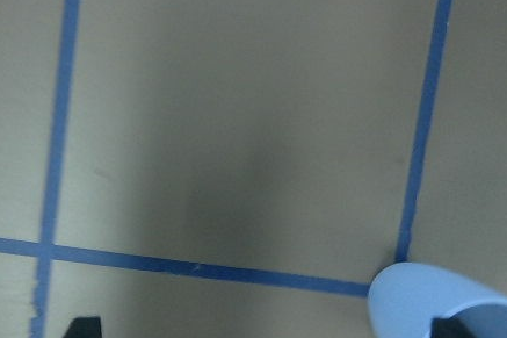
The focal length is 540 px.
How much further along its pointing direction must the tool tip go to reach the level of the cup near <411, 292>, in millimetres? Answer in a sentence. Depth-wise, along the approach, the cup near <411, 292> lies in front of the fingers by 165 mm.
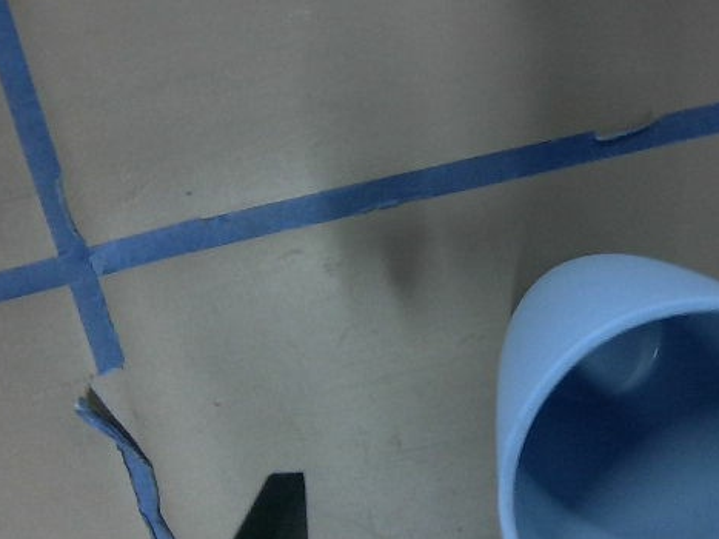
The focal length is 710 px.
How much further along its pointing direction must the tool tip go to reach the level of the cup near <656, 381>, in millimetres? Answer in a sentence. Depth-wise, along the approach, the cup near <656, 381> lies in front of the fingers by 74 mm.
